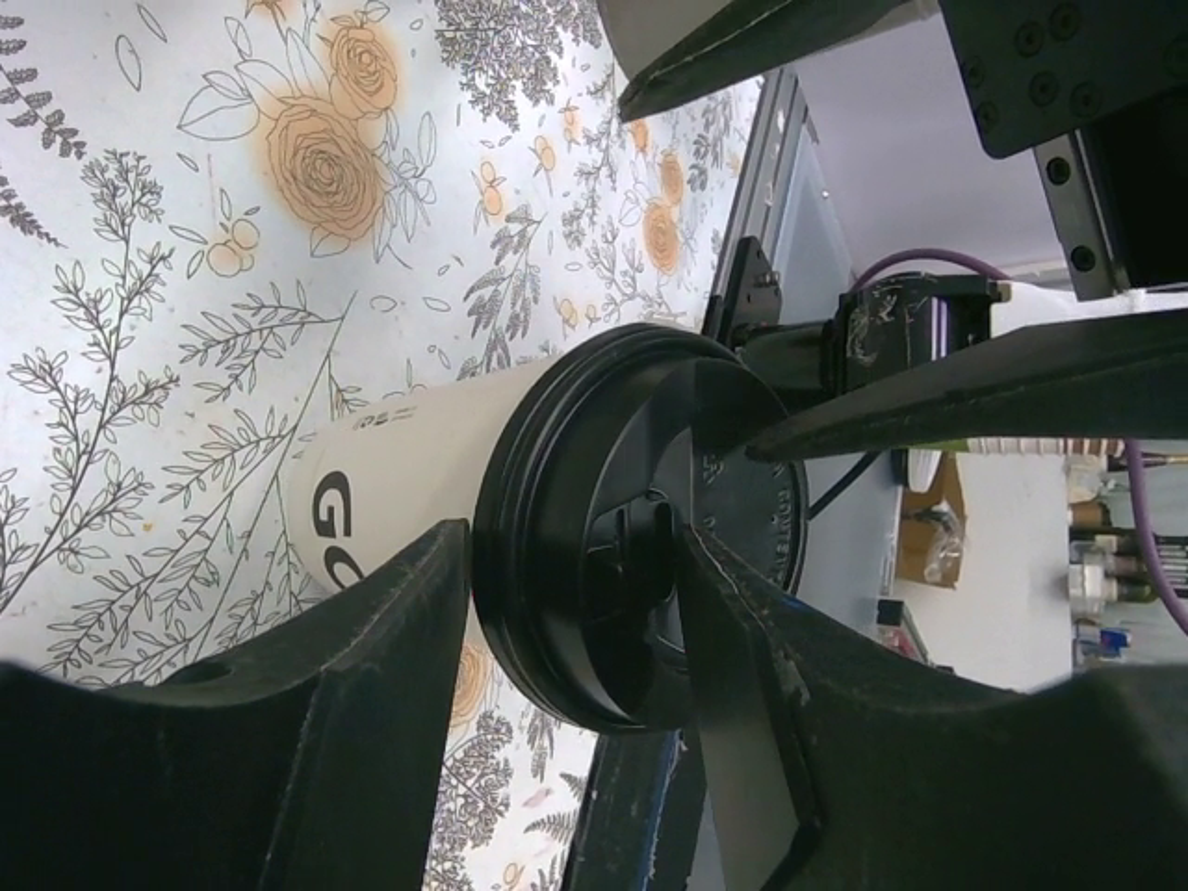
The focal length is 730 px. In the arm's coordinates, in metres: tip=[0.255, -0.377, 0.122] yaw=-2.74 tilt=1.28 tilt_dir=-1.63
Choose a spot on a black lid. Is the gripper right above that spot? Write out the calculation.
Black lid: at (617, 453)
Where the gripper would land: (572, 540)
Gap right in the image ≈ -0.009 m (measured parallel to the ground, though from here the point appears right of the landing spot)
Gap up in the image ≈ 0.016 m
Image right, in the arm's axes = (cos(yaw), sin(yaw)) = (cos(-2.74), sin(-2.74)) = (-0.920, -0.391)
Image up, in the arm's axes = (-sin(yaw), cos(yaw)) = (0.391, -0.920)
Move = gap right * image right + gap up * image up = -0.009 * (-0.920, -0.391) + 0.016 * (0.391, -0.920) = (0.015, -0.011) m
Goal = tip + move = (0.255, -0.377) + (0.015, -0.011) = (0.270, -0.388) m
Length of the move = sqrt(0.015^2 + (-0.011)^2) = 0.019 m
Lined up (within 0.02 m)? 0.019 < 0.02, so yes
